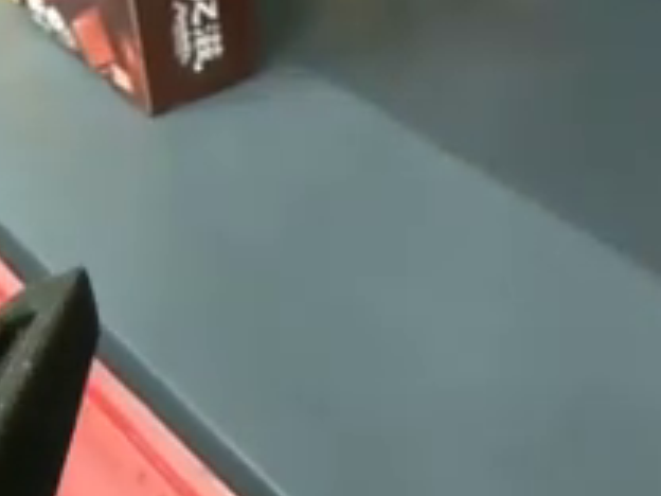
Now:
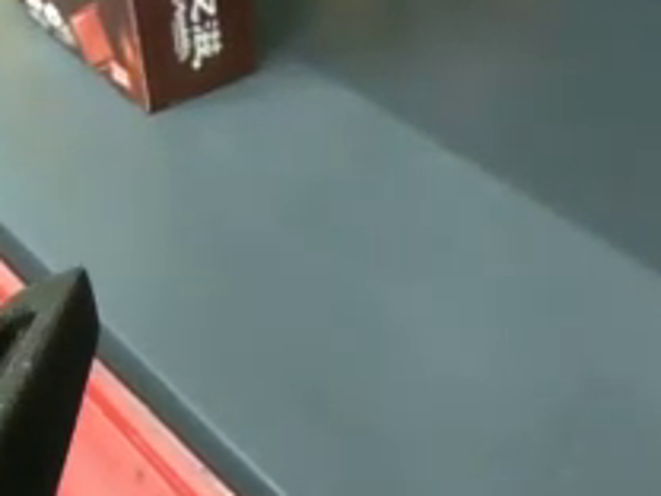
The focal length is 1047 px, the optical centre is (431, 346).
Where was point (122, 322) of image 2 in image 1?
[123, 324]
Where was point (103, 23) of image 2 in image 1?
[104, 27]
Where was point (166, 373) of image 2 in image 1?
[167, 375]
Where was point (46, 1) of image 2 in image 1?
[48, 5]
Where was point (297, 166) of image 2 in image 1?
[298, 170]
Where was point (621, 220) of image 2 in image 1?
[621, 223]
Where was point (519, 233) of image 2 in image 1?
[519, 236]
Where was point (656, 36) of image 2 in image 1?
[655, 39]
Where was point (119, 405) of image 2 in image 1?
[120, 406]
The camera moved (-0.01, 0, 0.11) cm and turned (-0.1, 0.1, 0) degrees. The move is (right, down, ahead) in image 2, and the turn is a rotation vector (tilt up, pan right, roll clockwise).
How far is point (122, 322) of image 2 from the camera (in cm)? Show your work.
Match in image 1: (123, 324)
Lens distortion: small
Without the rotation = (123, 324) rotated by (0.1, -0.1, 0) degrees = (121, 322)
Disparity in x = 121 - 122 = -1 px, too small to triangulate
Depth: about 28.8 cm
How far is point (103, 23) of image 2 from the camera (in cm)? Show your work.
Match in image 1: (104, 27)
Lens distortion: small
Without the rotation = (104, 27) rotated by (0.1, -0.1, 0) degrees = (102, 25)
Disparity in y = 25 - 23 = 2 px, too small to triangulate
Depth: about 36.8 cm
